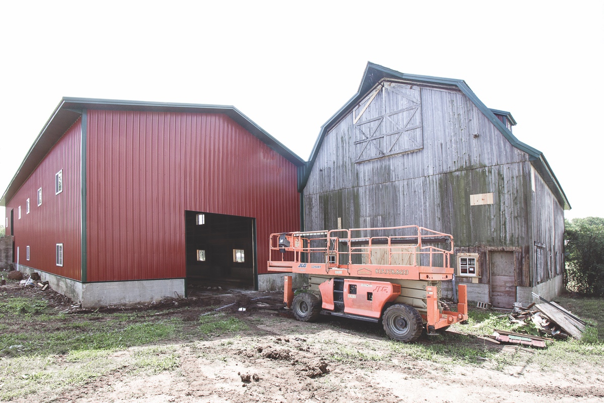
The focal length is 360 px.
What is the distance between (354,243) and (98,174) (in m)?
9.77

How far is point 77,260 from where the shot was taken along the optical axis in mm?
13336

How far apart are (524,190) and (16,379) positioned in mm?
14327

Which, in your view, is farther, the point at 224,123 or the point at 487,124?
the point at 224,123

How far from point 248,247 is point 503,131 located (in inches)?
614

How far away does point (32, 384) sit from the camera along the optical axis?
19.1 feet

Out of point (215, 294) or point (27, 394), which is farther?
point (215, 294)

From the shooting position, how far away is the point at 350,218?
58.4 ft

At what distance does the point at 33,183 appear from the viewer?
22.8m

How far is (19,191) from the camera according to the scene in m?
28.9

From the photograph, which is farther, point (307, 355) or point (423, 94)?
point (423, 94)

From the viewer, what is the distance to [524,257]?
12.4 m

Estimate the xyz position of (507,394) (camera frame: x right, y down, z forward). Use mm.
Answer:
(3161, 2967, 5609)

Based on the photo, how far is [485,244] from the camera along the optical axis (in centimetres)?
1330

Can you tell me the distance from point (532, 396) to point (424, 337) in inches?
135

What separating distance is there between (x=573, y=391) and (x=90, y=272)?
13621 mm

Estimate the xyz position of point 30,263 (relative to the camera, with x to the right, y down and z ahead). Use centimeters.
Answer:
(-1758, 400, 2367)

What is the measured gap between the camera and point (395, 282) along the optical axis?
30.3 feet

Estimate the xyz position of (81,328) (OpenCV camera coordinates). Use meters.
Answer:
(-5.89, 3.39, 9.76)

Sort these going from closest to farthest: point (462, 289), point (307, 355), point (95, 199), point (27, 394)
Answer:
point (27, 394) → point (307, 355) → point (462, 289) → point (95, 199)

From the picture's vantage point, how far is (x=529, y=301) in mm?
12352

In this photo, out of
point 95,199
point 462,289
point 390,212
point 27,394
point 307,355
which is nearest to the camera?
point 27,394

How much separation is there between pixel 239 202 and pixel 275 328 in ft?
27.6
